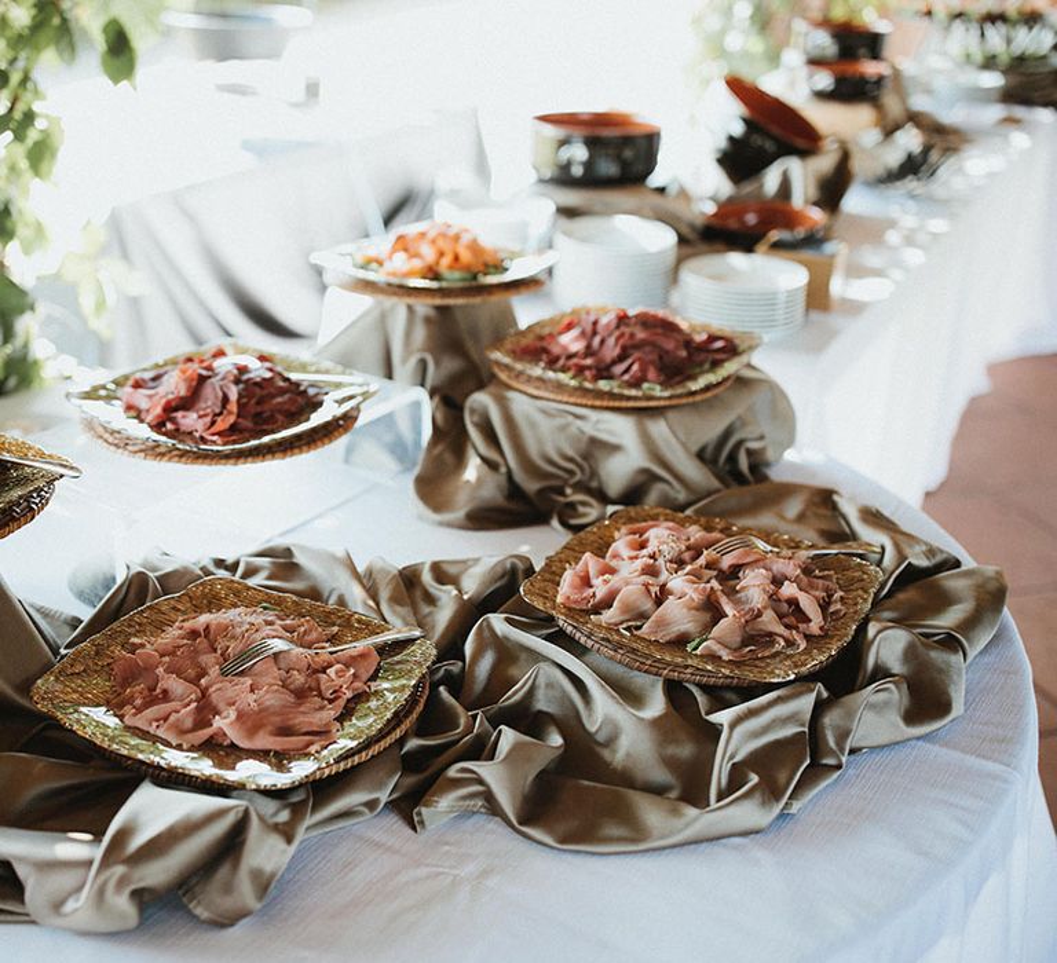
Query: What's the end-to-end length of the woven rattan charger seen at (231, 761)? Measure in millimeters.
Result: Approx. 341 mm.
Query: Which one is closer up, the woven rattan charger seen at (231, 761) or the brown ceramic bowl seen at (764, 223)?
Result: The woven rattan charger.
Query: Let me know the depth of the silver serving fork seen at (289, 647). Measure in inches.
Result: Approx. 66.4 in.
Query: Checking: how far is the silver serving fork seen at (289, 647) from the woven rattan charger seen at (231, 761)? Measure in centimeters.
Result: Approx. 13.7 cm.
